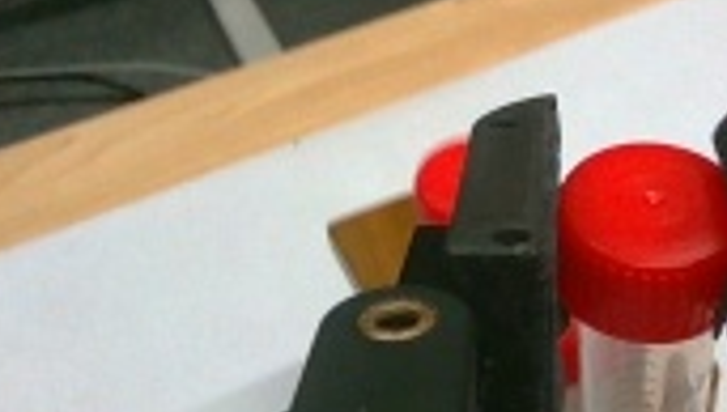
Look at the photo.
Depth comparison of the spot at pixel (580, 82) and the spot at pixel (265, 392): the farther is the spot at pixel (580, 82).
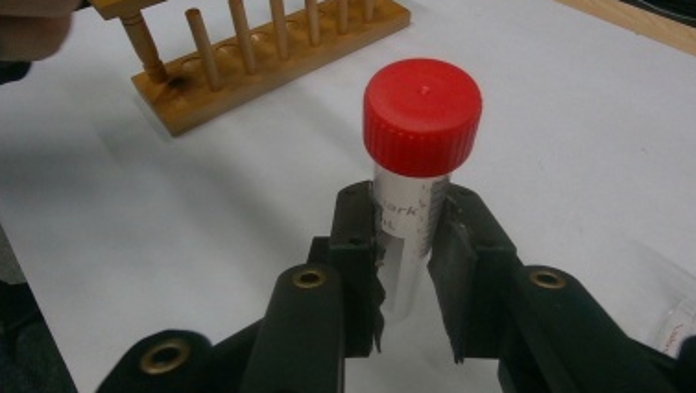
Depth comparison of the spot at pixel (191, 244) and the spot at pixel (488, 318): the farther is the spot at pixel (191, 244).
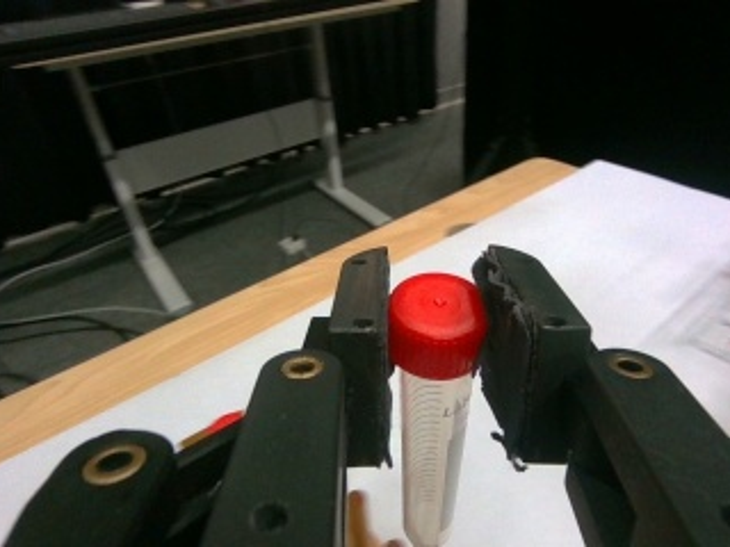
Depth comparison of the spot at pixel (80, 272) and the spot at pixel (530, 224): the farther is the spot at pixel (80, 272).
